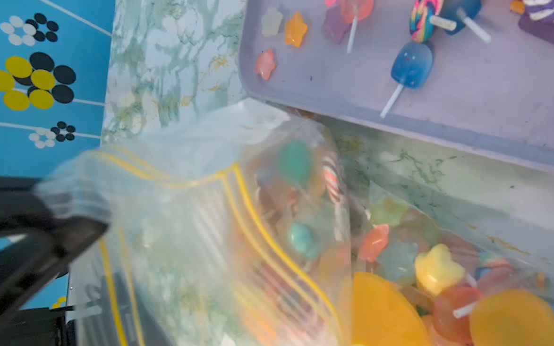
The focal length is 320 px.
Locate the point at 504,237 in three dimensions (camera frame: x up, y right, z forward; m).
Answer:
(-0.028, 0.108, 0.132)

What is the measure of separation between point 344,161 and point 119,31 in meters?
0.467

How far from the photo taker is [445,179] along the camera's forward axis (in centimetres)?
15.6

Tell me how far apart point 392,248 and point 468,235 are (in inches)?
1.61

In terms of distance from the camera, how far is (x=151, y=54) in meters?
0.457

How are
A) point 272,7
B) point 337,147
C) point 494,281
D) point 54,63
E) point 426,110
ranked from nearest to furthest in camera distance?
1. point 494,281
2. point 426,110
3. point 337,147
4. point 272,7
5. point 54,63

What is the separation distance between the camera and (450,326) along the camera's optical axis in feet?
0.354

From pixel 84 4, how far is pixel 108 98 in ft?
0.520

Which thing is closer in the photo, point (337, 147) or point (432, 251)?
point (432, 251)

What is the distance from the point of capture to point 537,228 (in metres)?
0.122

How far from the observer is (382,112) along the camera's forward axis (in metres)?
0.179

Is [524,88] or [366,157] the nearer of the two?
[524,88]

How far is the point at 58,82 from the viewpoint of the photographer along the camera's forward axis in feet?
2.014

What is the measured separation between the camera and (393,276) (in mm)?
137

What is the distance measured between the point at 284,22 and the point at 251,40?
3.8 centimetres

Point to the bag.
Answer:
(211,275)

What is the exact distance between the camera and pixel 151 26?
18.14 inches

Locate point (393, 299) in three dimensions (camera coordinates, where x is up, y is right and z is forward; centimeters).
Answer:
(-5.3, 5.2, 13.0)
